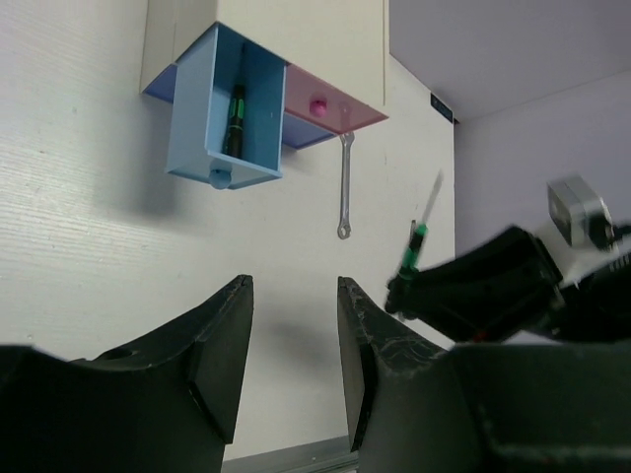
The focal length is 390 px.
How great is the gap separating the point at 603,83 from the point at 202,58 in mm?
856

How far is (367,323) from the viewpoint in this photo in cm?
9.5

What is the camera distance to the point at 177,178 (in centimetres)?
43.4

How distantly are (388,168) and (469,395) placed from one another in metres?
0.721

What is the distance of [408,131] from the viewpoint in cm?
79.0

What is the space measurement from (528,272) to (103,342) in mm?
385

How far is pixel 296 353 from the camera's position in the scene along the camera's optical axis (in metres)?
0.527

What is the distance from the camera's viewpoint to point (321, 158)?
601 millimetres

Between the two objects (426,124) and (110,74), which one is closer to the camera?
(110,74)

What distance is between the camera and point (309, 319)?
0.548m

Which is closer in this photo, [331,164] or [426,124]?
[331,164]

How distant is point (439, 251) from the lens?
82.5 cm

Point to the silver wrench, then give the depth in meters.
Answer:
(345, 188), 0.630 meters

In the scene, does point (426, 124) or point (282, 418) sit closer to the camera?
point (282, 418)

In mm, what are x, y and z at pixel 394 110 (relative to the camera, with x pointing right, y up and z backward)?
(171, 256, -762)

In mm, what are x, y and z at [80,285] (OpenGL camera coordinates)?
(-212, -42, -357)

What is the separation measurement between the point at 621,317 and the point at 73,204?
0.497m

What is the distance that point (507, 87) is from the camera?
0.846 metres
